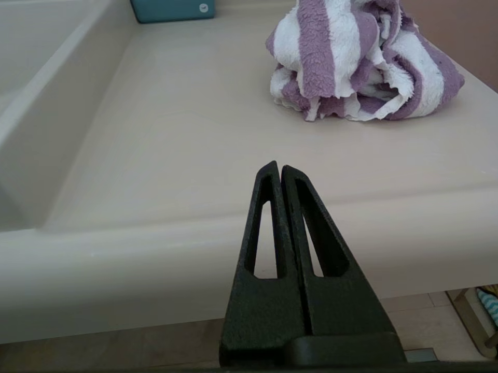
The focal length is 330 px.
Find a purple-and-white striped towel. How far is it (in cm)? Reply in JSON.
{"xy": [362, 71], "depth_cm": 24.3}
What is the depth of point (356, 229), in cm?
19.0
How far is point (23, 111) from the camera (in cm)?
20.7
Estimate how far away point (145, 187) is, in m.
0.225
